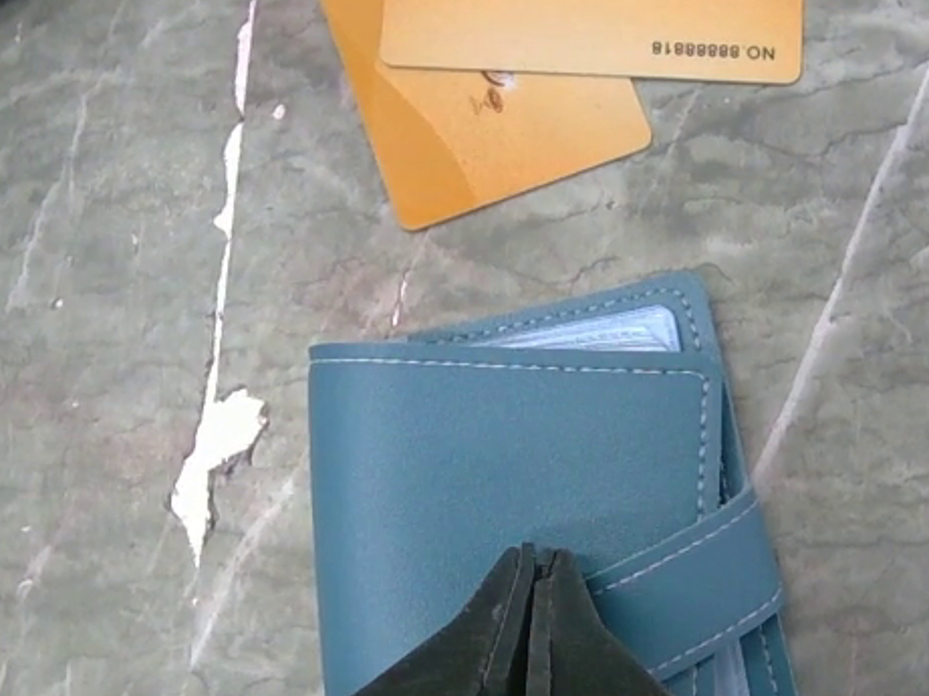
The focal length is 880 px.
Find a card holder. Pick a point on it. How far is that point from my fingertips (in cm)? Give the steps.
Where the fingertips would meet: at (536, 572), depth: about 14.9 cm
Card holder: at (533, 426), depth: about 14.8 cm
Ahead = object depth - fingertip depth = 14.8 - 14.9 = -0.1 cm
Right of the fingertips: about -0.1 cm
Down from the fingertips: about -2.5 cm
Total distance = sqrt(ahead^2 + right^2 + down^2) = sqrt((-0.1)^2 + (-0.1)^2 + (-2.5)^2) = 2.5 cm
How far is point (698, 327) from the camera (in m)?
0.16
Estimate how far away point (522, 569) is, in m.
0.13
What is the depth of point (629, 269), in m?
0.17
